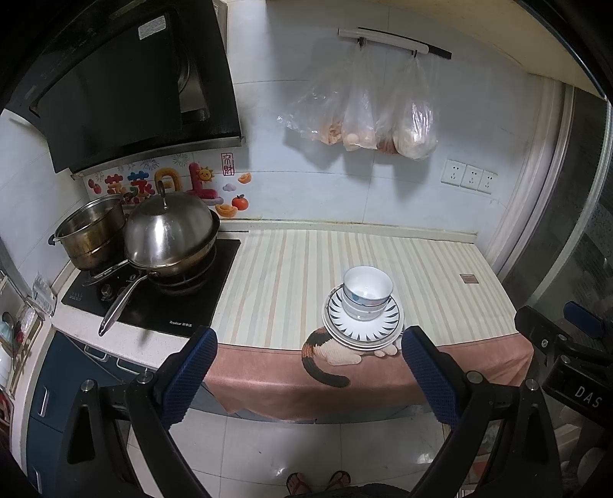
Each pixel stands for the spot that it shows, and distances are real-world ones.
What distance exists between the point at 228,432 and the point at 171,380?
3.825 feet

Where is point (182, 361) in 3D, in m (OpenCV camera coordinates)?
(-0.053, 0.042, 0.081)

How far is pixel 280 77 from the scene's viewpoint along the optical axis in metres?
0.481

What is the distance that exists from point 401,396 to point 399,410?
0.454 m

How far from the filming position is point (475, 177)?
0.645 metres

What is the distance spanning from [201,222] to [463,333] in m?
0.757

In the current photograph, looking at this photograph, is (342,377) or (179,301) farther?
(179,301)

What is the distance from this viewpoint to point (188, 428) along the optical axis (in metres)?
0.833

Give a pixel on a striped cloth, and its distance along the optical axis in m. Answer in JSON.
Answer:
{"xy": [299, 268], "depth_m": 0.683}

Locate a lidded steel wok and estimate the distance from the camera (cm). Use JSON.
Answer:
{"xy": [169, 234], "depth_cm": 47.0}

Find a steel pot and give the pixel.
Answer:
(90, 236)

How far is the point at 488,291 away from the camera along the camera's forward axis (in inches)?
24.65

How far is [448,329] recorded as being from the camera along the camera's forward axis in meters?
0.527

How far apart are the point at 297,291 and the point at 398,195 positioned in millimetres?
460

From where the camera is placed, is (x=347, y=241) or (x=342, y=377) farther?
(x=347, y=241)

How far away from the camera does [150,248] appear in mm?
454

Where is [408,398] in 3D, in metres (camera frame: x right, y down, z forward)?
(0.242, 0.336, 0.456)

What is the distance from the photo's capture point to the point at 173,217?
478 millimetres

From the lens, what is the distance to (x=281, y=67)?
1.504 feet

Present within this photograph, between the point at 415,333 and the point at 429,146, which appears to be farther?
the point at 429,146
